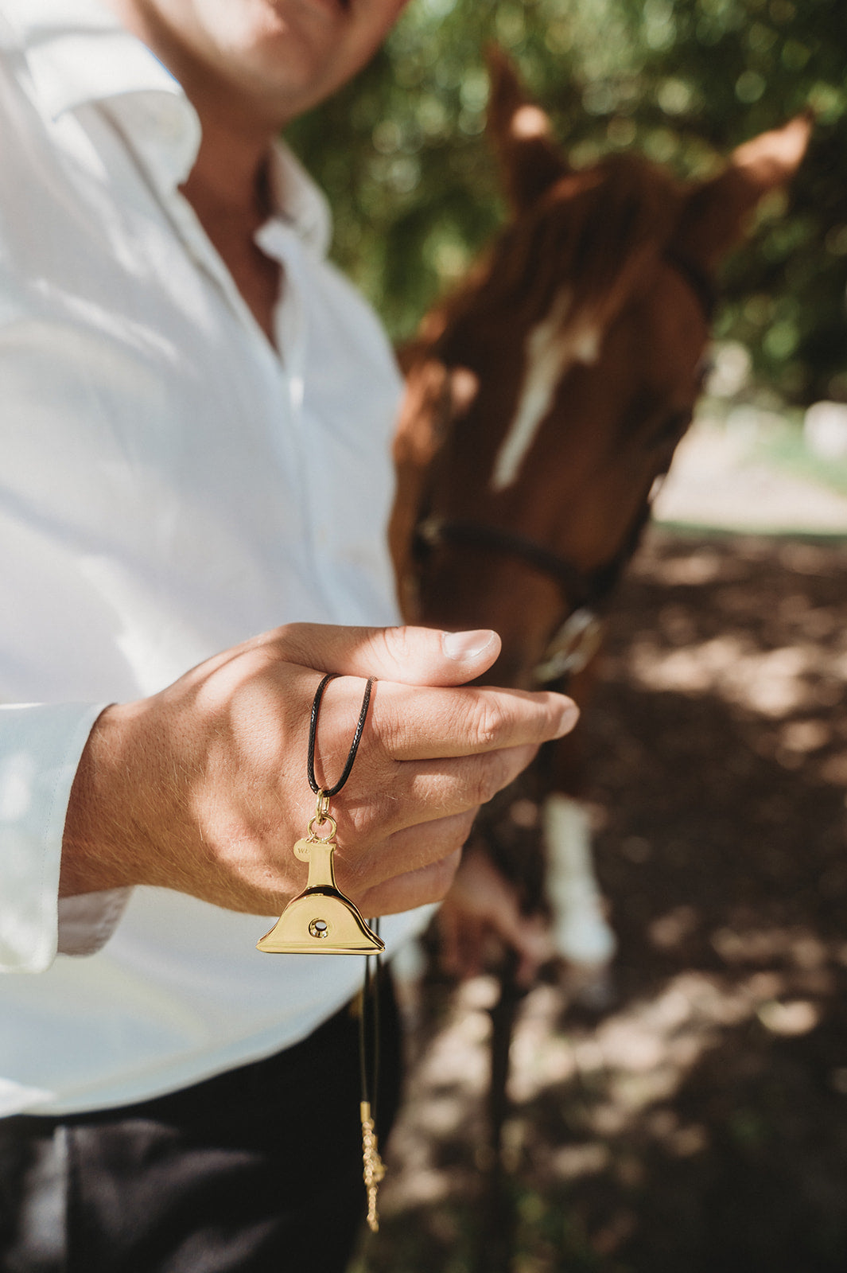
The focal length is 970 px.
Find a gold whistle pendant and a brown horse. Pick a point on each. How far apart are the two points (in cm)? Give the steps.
Gold whistle pendant: pixel (320, 907), depth: about 37.4 cm
Brown horse: pixel (564, 413), depth: about 71.2 cm
Offset in the image plane: about 30.2 cm
Depth offset = 71.2 - 37.4 = 33.8 cm
Total distance = sqrt(offset in the image plane^2 + depth offset^2) = sqrt(30.2^2 + 33.8^2) = 45.3 cm
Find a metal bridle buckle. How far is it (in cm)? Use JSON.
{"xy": [570, 647], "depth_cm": 82.4}
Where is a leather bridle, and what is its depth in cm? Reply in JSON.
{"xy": [551, 563], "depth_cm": 70.6}
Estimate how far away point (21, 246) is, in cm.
46.1
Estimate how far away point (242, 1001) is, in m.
0.534
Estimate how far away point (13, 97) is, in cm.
47.8
